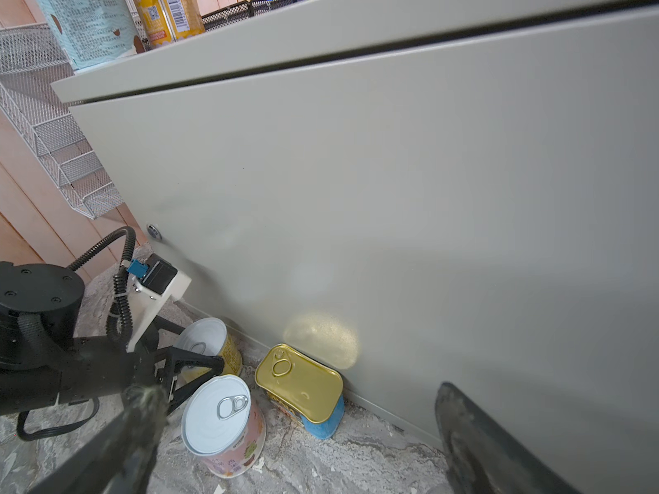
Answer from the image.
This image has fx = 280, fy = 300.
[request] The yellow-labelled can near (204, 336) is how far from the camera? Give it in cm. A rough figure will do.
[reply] Around 35 cm.
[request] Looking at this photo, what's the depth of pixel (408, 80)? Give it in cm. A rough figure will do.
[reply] Around 12 cm.
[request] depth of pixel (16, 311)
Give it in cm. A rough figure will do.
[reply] Around 18 cm.
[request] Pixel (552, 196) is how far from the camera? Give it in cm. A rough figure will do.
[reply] Around 12 cm.
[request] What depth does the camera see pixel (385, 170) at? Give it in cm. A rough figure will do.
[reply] Around 15 cm.
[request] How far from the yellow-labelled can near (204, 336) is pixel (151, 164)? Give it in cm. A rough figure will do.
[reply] Around 21 cm.
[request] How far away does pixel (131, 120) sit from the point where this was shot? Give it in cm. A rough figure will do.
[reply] Around 23 cm.
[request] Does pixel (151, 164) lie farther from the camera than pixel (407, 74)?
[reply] Yes.
